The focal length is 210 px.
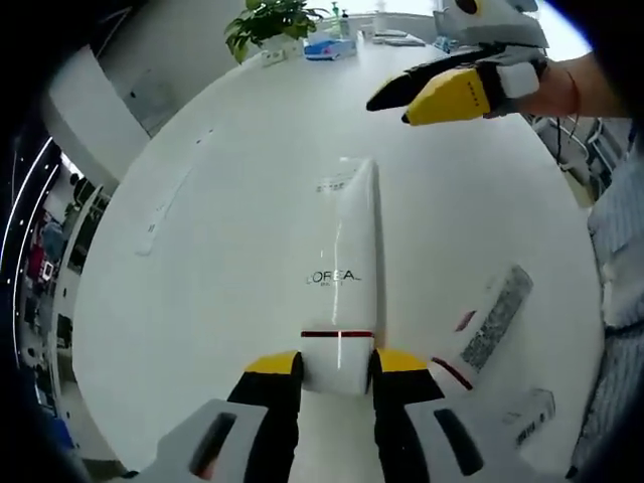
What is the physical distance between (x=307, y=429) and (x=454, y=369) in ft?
0.337

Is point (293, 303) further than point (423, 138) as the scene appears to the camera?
No

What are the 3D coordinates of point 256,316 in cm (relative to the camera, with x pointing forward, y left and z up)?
(14.6, 5.6, -4.6)

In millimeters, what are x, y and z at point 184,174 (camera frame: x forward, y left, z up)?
(269, 241, 131)

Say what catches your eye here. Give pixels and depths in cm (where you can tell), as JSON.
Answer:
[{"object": "white table", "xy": [201, 252], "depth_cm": 18.5}, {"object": "thin red band", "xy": [338, 334]}, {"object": "potted green plant", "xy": [268, 22]}]

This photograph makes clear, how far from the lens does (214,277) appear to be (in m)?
0.169

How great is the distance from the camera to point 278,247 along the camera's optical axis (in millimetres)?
167

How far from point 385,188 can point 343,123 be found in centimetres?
12.5

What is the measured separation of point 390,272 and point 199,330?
0.538 ft

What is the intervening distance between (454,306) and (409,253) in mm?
49

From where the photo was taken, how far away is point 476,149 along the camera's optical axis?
6.84 inches

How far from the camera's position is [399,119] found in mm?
214

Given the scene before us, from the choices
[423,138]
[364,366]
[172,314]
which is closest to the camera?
[364,366]

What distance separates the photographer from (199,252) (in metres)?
0.186

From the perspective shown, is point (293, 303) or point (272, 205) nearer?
point (293, 303)

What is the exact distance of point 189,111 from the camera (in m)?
0.518

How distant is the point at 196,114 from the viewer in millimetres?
447

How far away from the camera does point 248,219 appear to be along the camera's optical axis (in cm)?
18.8
